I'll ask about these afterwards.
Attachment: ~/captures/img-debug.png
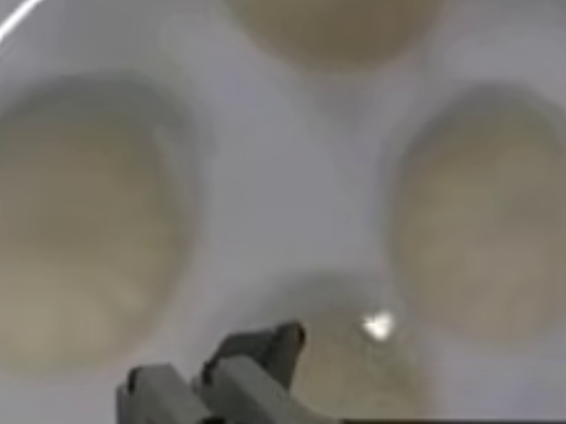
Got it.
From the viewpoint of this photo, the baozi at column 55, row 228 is 30cm away.
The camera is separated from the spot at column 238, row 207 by 31cm.
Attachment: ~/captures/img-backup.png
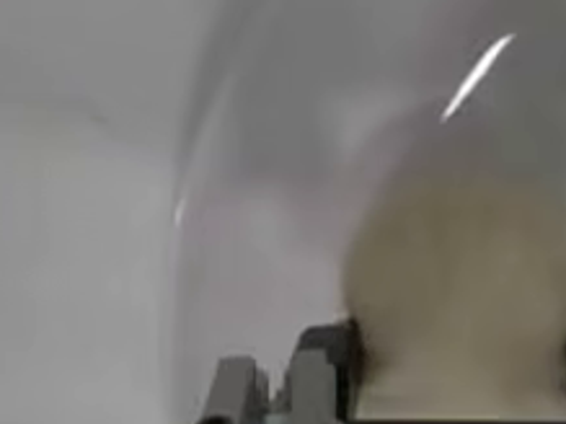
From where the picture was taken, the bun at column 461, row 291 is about 23cm away.
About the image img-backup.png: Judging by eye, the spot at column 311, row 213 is 24cm from the camera.
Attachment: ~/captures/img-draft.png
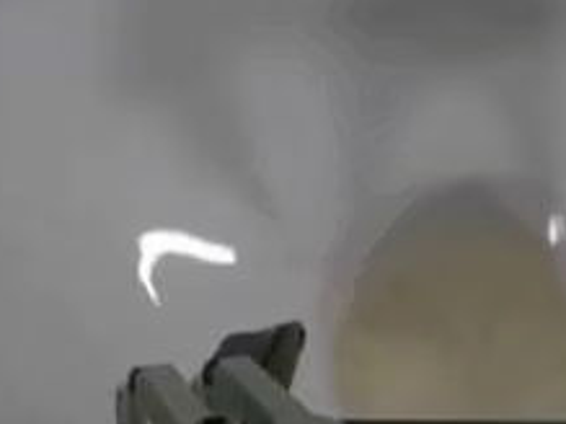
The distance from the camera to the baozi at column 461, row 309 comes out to 28cm.
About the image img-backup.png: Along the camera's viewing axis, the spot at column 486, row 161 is 24cm out.
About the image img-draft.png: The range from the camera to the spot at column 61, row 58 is 27cm.
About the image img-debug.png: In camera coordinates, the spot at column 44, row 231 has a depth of 30cm.
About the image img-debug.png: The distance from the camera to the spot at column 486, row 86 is 31cm.
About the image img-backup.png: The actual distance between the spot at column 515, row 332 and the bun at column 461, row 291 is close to 2cm.
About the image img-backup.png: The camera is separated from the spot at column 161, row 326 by 27cm.
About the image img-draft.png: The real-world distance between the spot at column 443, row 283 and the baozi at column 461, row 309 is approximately 1cm.
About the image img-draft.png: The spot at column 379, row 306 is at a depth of 28cm.
